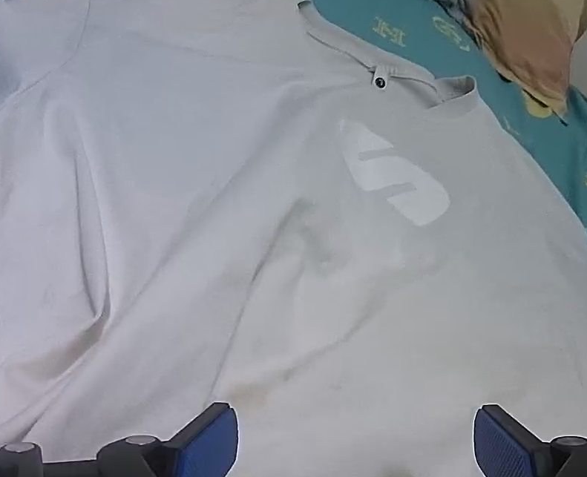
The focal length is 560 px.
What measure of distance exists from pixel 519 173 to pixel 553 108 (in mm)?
456

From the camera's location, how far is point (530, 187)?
18.78 inches

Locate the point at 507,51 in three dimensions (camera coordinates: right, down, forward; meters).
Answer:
(0.351, -0.323, 0.858)

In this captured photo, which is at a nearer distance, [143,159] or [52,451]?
[52,451]

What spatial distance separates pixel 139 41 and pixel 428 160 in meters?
0.232

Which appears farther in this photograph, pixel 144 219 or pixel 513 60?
pixel 513 60

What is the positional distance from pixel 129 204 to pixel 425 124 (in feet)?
1.035

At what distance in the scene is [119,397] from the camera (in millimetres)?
161

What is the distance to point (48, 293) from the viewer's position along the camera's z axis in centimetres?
18.9

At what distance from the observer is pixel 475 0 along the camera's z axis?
852 mm

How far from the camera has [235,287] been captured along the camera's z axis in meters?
0.207

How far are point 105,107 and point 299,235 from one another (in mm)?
117

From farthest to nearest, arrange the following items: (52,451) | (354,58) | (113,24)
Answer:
1. (354,58)
2. (113,24)
3. (52,451)

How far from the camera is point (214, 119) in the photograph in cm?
30.3

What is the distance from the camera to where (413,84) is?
1.689 ft

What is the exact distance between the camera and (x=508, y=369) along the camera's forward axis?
0.287 m

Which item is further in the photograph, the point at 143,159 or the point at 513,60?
the point at 513,60

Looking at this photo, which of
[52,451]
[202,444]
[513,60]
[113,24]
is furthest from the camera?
[513,60]

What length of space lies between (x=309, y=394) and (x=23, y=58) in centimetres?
20.8

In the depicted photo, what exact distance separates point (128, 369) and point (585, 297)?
35.0 centimetres

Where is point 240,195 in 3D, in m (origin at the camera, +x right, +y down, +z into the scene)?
(-0.023, -0.019, 0.239)

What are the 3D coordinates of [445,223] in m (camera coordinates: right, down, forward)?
(0.102, -0.011, 0.366)

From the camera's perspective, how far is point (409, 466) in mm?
214
